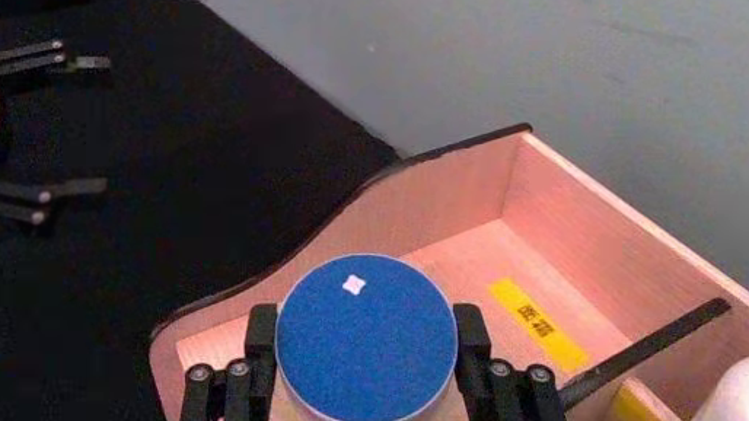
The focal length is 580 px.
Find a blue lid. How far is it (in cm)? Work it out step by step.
Position in the image: (365, 337)
Endpoints: (276, 340), (456, 340)
Span in pixels = 456 − 276 = 180 px
Physical span ≈ 4.6 cm
Depth = focal length × physical span / span in pixels = 580 × 4.6 / 180 = 14.8 cm
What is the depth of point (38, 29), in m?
0.680
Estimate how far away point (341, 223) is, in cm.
24.5
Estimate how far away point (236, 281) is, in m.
0.371
